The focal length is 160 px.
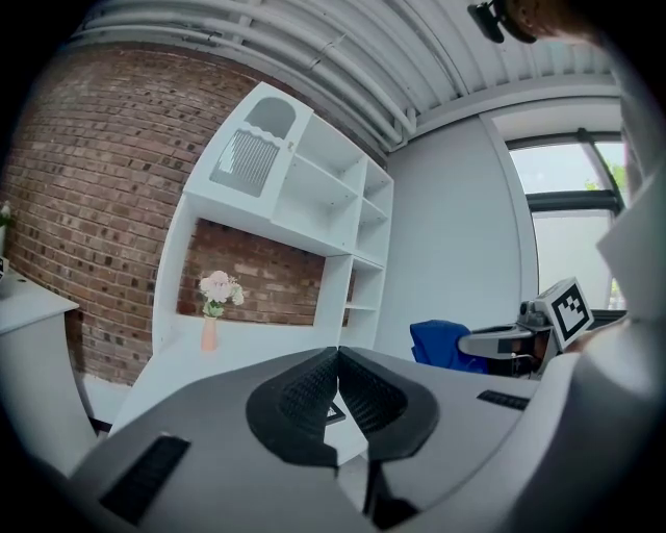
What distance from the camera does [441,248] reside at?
98.7cm

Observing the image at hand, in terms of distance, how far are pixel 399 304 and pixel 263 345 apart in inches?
37.80

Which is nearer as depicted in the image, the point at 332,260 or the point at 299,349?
the point at 299,349

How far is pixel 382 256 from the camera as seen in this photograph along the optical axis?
94.9 cm

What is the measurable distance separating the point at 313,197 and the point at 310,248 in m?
0.323

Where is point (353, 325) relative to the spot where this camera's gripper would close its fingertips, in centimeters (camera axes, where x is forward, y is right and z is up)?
(89.7, 10.7, -32.5)

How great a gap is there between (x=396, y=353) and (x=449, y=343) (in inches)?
41.57

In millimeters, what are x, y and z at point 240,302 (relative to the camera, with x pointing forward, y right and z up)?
(490, -328, -118)

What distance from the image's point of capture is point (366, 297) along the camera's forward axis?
975 millimetres

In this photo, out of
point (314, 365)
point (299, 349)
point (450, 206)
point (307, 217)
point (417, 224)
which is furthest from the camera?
point (417, 224)

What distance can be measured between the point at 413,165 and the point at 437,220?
0.676 meters

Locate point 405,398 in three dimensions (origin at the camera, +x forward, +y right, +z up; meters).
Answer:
(0.050, 0.028, -0.053)

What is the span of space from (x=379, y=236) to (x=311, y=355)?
3.221ft

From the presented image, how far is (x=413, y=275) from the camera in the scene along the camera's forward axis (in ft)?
3.653

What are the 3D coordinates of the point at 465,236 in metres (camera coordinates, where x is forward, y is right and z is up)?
(0.871, 0.867, 0.211)

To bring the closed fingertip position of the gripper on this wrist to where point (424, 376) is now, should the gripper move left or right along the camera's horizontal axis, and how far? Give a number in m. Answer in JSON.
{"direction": "right", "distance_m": 0.035}

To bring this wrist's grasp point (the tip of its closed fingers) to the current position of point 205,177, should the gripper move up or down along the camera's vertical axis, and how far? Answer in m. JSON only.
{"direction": "up", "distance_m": 0.336}

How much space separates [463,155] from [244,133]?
1.528 metres

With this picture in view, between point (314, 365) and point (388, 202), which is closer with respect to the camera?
point (314, 365)

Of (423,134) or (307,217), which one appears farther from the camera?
(423,134)

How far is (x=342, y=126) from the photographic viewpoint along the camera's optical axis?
3.775 feet

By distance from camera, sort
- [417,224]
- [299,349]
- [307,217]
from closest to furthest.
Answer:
[299,349] < [307,217] < [417,224]

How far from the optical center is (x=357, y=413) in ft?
0.257

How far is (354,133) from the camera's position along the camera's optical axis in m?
1.241

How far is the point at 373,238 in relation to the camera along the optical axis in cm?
103.2

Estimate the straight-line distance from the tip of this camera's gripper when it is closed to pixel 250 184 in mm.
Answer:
571

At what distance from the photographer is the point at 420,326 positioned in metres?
0.236
